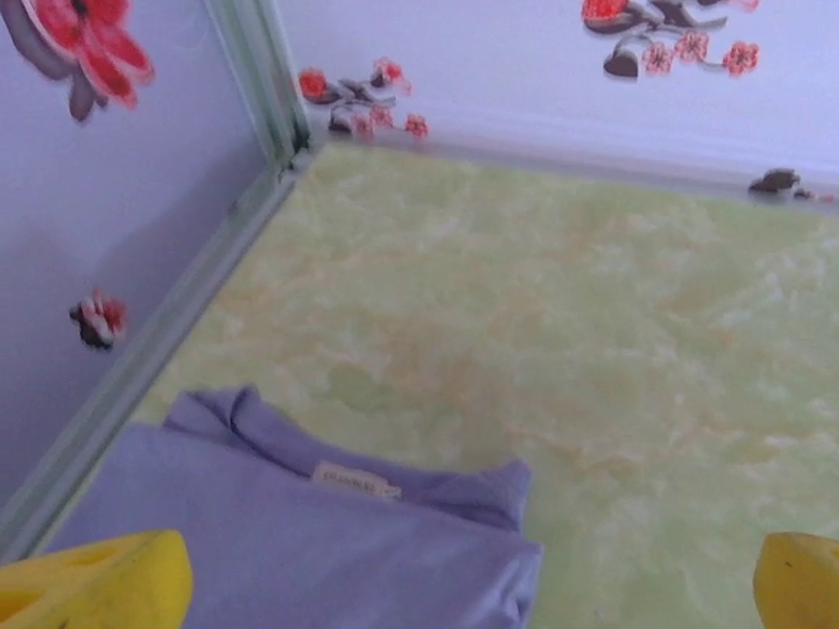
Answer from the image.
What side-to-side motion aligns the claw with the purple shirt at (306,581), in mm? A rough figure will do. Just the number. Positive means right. -68
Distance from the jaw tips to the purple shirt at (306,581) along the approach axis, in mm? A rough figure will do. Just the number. 87
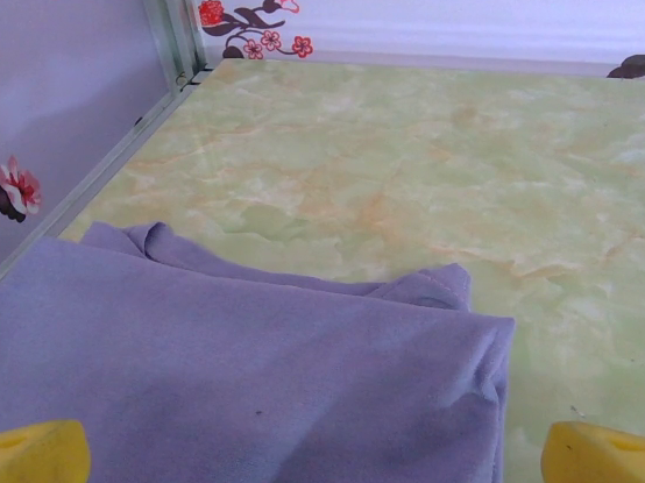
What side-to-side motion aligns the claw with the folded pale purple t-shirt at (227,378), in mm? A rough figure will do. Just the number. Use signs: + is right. -30
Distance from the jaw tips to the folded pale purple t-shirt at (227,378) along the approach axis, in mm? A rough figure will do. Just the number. 51
